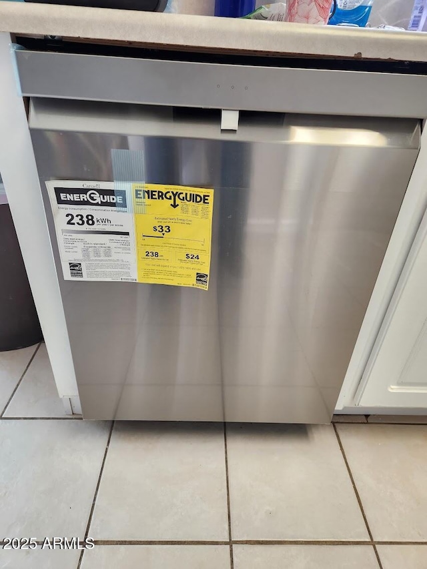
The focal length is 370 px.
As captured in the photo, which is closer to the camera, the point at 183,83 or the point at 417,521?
the point at 183,83

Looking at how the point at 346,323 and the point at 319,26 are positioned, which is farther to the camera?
the point at 346,323

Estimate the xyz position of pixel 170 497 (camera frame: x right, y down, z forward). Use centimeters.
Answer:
(-11, 52, 91)

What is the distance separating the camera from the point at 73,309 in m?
0.79

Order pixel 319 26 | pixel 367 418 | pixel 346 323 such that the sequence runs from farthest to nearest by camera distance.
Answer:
pixel 367 418, pixel 346 323, pixel 319 26

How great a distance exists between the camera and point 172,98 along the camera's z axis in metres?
0.60

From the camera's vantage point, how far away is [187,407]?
967mm

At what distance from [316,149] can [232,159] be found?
146 millimetres

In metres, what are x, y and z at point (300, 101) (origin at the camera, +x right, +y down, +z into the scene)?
(0.14, -0.30, 0.61)

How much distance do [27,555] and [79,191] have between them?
0.77 m

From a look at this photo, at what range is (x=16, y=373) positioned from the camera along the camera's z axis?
1.22 m

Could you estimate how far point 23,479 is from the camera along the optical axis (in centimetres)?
92

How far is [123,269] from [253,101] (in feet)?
1.28

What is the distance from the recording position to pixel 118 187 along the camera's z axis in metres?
0.66

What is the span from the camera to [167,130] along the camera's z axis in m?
0.62

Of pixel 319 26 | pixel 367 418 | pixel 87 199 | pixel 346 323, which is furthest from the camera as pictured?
pixel 367 418

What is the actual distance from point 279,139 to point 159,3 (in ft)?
1.00

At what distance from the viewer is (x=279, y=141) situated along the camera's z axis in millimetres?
632

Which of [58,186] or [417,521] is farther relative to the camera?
[417,521]

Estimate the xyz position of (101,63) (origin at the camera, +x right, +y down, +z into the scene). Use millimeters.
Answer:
(-174, -345, 577)

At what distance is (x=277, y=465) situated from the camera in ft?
3.24

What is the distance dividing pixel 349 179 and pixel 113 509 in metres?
0.89

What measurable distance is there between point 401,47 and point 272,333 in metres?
0.57
